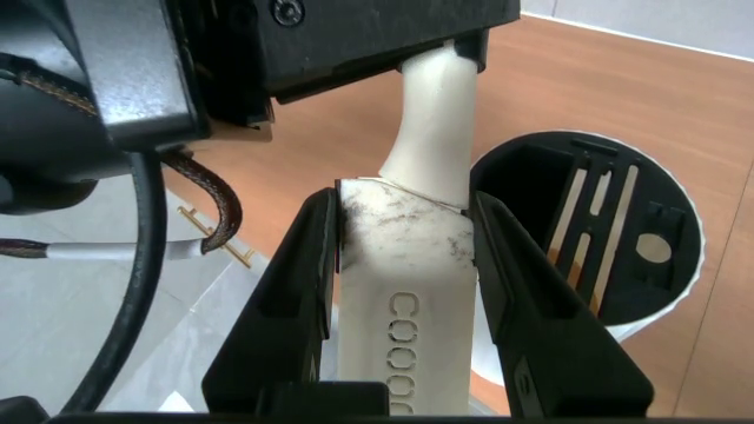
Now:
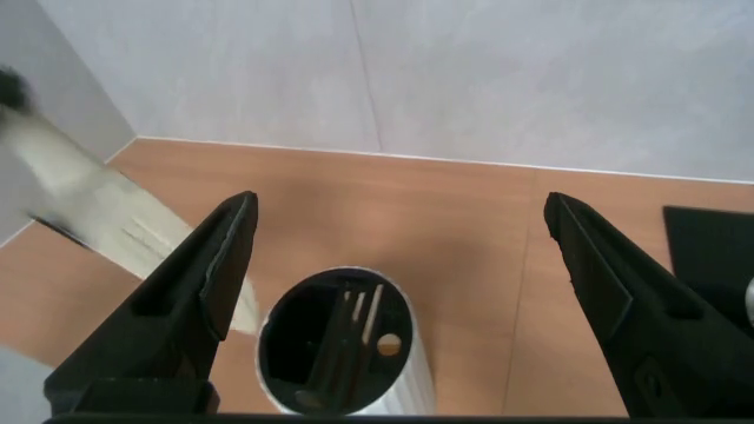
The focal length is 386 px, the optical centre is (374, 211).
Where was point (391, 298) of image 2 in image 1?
[660, 188]
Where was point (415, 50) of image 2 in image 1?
out of view
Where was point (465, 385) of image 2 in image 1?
hidden
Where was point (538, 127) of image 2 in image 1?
out of view
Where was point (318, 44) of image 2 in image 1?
out of view
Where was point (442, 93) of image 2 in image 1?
out of view
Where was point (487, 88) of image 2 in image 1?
out of view
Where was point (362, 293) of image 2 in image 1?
[607, 175]
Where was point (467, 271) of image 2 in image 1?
hidden
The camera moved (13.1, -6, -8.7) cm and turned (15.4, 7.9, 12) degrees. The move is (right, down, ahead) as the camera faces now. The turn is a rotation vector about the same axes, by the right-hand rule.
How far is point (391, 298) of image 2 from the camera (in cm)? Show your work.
In image 1: (660, 188)
Lens distortion: small
Corrected for the turn = (660, 188) rotated by (-15.4, -7.9, -12) degrees = (586, 240)
Shift in x = 586 - 391 = 195 px
Pixels from centre = 586 - 374 = 212 px
Depth = (focal length * move right - pixels from centre * move ahead) / shift = (386 * 13.1 - 212 * (-8.7)) / 195 = (5056.6 - (-1844.4)) / 195 = 6901 / 195 = 35.4 cm
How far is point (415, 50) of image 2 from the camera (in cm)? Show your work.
In image 1: out of view, so can't triangulate
Estimated depth: about 64.5 cm
